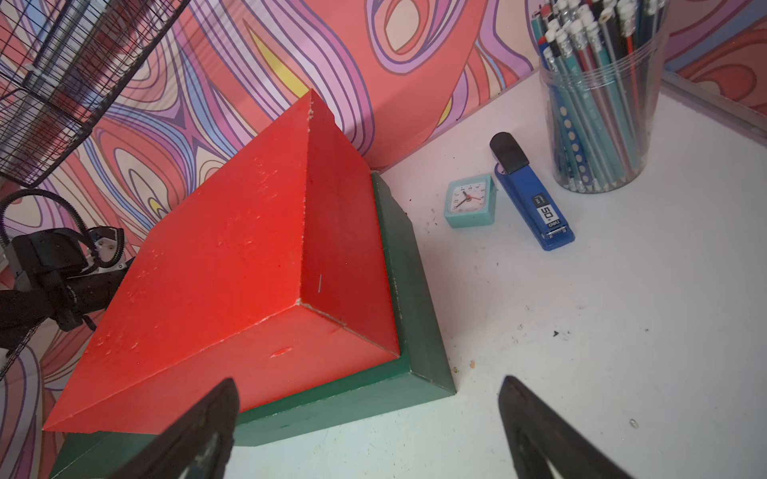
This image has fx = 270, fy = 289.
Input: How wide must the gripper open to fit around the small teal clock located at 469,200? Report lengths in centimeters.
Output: Looks like 6.7 cm.
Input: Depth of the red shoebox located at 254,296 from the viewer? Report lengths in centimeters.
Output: 17.0 cm, roughly.
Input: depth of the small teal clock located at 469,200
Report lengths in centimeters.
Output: Close to 37.8 cm.
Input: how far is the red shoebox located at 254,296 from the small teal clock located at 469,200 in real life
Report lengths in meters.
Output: Around 0.310 m.
